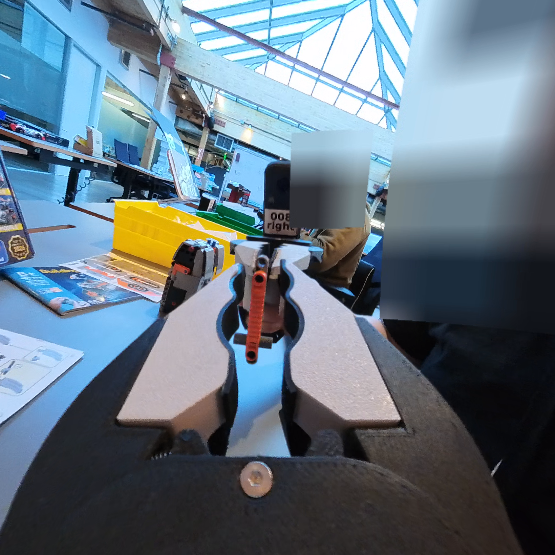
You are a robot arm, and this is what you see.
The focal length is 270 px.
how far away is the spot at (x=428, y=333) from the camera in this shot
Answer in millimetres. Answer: Roughly 391 millimetres
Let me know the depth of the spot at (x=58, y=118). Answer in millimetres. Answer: Roughly 4673 millimetres
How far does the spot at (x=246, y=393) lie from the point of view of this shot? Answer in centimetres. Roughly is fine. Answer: Roughly 30 centimetres
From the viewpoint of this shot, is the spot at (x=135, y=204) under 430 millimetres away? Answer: No
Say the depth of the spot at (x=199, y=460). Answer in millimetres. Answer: Roughly 51 millimetres
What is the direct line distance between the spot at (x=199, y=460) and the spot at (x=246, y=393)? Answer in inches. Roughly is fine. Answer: Roughly 11 inches
